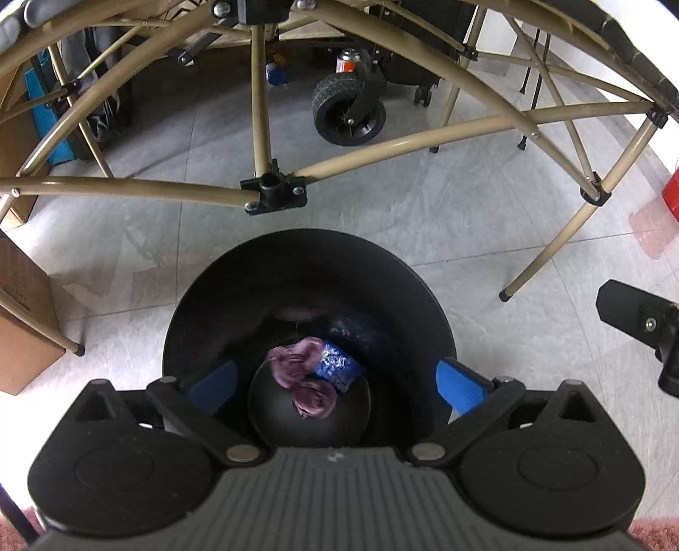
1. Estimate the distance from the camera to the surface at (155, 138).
71.7 cm.
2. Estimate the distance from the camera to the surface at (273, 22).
11.1 cm.
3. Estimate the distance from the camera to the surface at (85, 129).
45.6 cm.
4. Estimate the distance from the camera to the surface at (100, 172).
64.2 cm.
